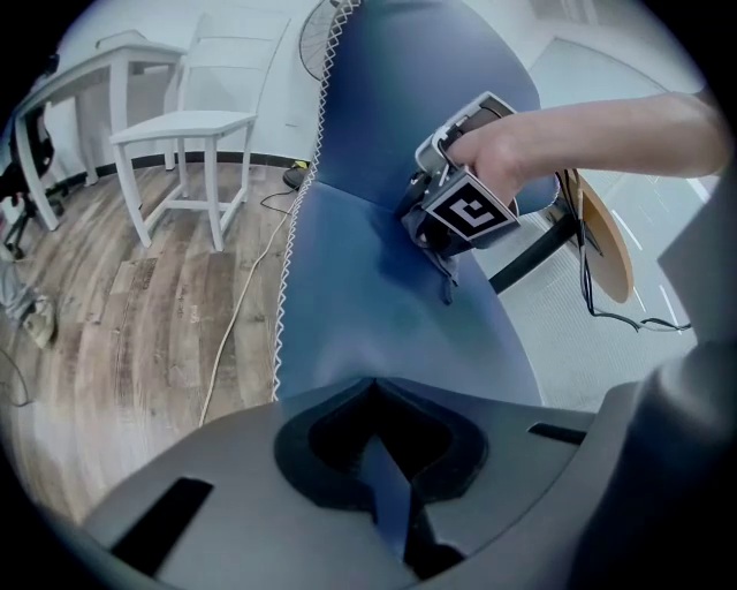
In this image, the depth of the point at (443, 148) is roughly 12.7cm.
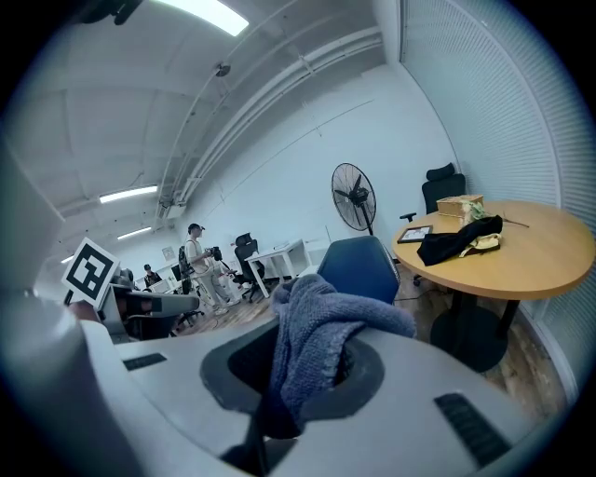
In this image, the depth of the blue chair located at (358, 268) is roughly 66.0cm.
